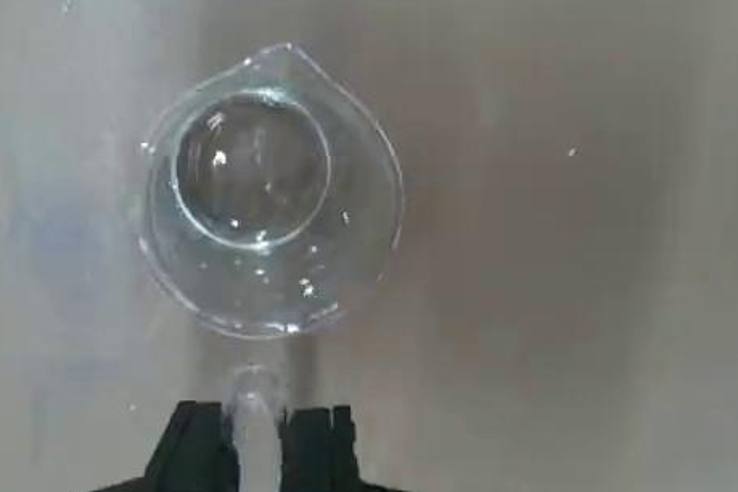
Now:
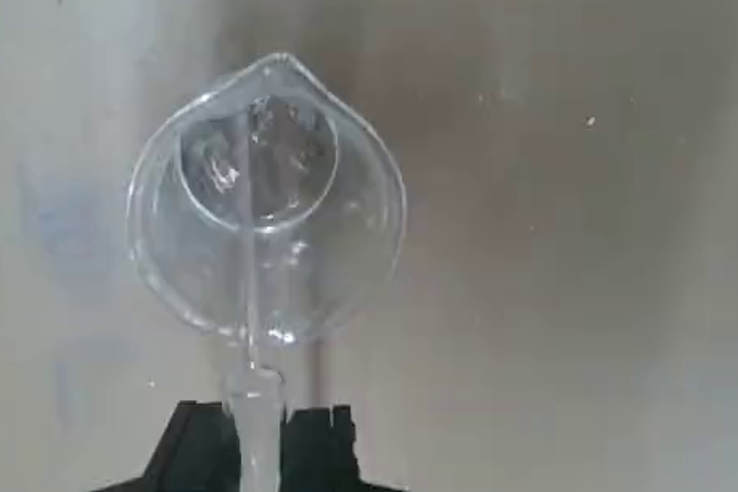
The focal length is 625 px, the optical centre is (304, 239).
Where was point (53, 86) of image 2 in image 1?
[47, 100]
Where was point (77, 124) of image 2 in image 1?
[70, 138]
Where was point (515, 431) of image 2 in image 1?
[502, 444]
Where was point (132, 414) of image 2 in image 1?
[118, 434]
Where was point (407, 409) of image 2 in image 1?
[395, 422]
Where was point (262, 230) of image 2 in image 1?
[250, 240]
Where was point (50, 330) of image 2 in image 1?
[36, 347]
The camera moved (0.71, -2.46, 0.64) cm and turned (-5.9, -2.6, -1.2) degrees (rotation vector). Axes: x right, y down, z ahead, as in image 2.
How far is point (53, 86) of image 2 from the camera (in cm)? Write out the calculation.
In image 1: (47, 100)
Lens distortion: small
With the camera's turn undone = (47, 100) rotated by (5.9, 2.6, 1.2) degrees = (76, 29)
Disparity in y = 29 - 86 = -57 px
Pixels from centre = 29 - 239 = -210 px
Depth = (focal length · move down - pixels from centre · move ahead) / disparity = (625 · (-2.46) - (-210) · 0.64) / (-57) = (-1537.5 - (-134.4)) / (-57) = -1403.1 / (-57) = 24.6 cm
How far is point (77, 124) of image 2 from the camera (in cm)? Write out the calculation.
In image 1: (70, 138)
Lens distortion: small
With the camera's turn undone = (70, 138) rotated by (5.9, 2.6, 1.2) degrees = (100, 68)
Disparity in y = 68 - 124 = -56 px
Pixels from centre = 68 - 239 = -171 px
Depth = (focal length · move down - pixels from centre · move ahead) / disparity = (625 · (-2.46) - (-171) · 0.64) / (-56) = (-1537.5 - (-109.44)) / (-56) = -1428.06 / (-56) = 25.5 cm
